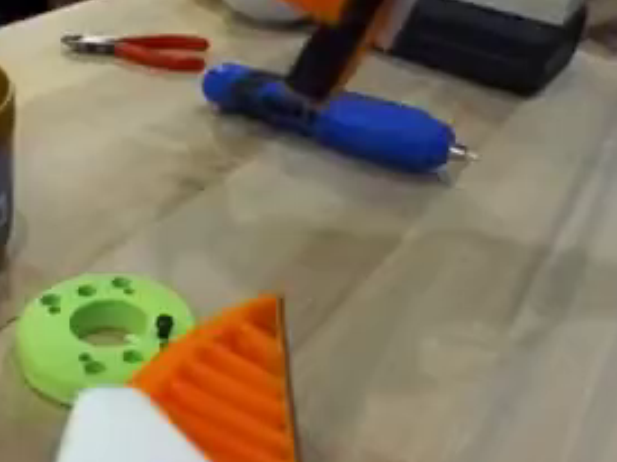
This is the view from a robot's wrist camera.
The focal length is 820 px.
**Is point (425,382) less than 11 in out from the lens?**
no

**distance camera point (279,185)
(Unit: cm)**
59.0

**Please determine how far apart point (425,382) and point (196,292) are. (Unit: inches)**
5.5

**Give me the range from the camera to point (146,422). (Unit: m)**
0.143

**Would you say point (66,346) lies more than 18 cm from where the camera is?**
yes

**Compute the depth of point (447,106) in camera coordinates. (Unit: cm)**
75.5

